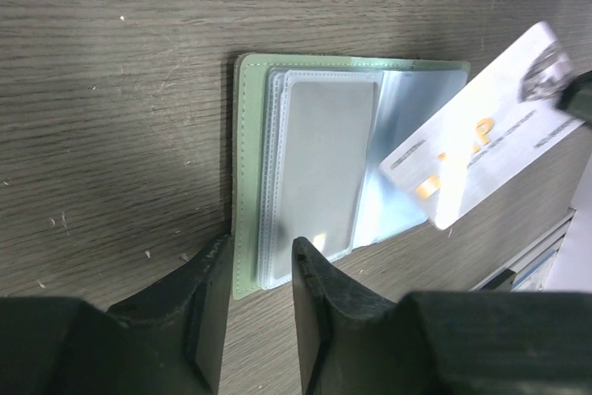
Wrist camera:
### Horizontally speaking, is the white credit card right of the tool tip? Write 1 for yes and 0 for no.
1

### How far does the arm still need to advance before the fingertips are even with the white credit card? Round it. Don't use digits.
Two inches

